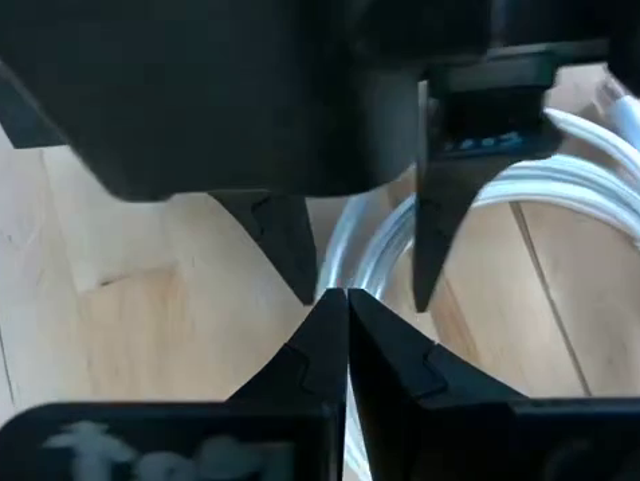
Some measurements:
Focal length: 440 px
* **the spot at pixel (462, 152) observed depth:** 10.6 cm
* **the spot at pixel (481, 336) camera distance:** 16.4 cm
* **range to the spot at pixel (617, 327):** 16.2 cm
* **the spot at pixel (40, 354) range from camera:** 17.1 cm
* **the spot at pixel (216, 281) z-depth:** 17.2 cm
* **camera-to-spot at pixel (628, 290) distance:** 16.4 cm
